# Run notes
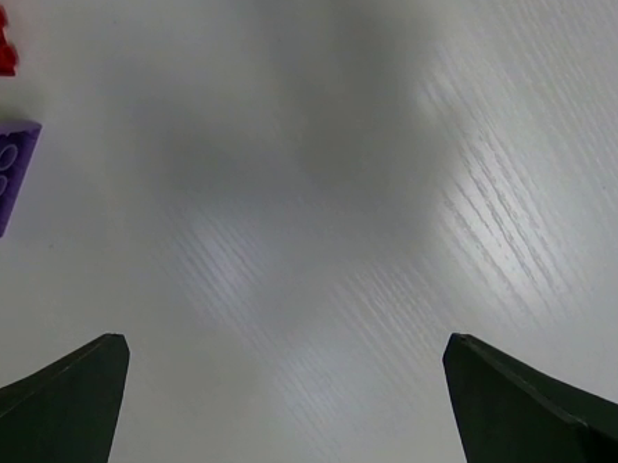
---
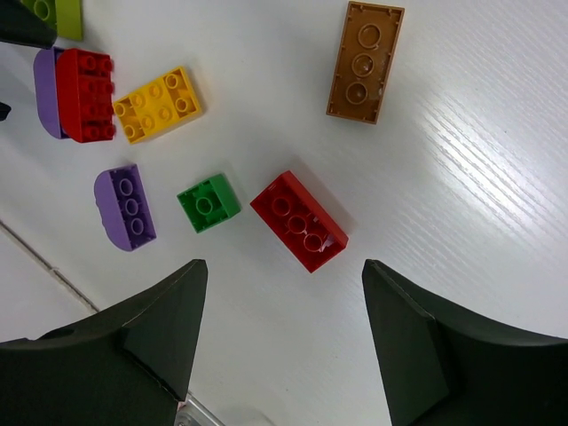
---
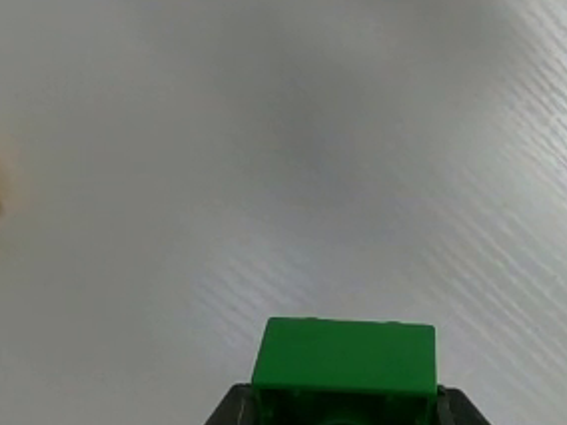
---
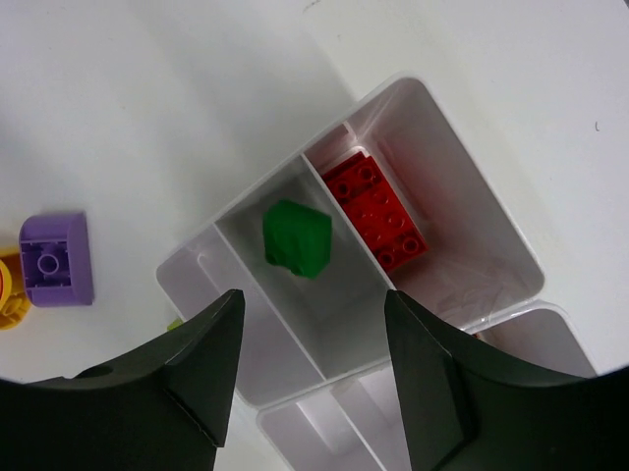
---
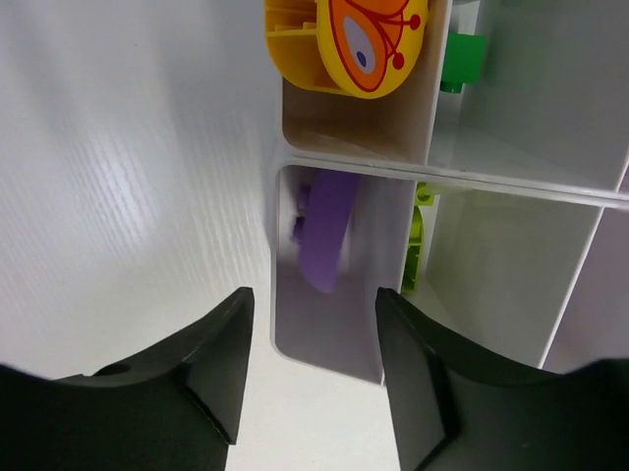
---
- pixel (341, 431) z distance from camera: 31 centimeters.
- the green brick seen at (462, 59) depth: 17 centimeters.
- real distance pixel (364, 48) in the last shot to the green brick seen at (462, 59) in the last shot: 8 centimeters.
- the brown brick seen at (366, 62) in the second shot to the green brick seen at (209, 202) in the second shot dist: 14 centimeters.
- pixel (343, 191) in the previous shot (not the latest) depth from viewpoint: 22 centimeters.
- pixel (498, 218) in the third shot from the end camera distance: 25 centimeters.
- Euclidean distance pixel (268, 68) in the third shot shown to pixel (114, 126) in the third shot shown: 6 centimeters.
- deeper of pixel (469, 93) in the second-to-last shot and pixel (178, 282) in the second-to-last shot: Pixel (469, 93) in the second-to-last shot.
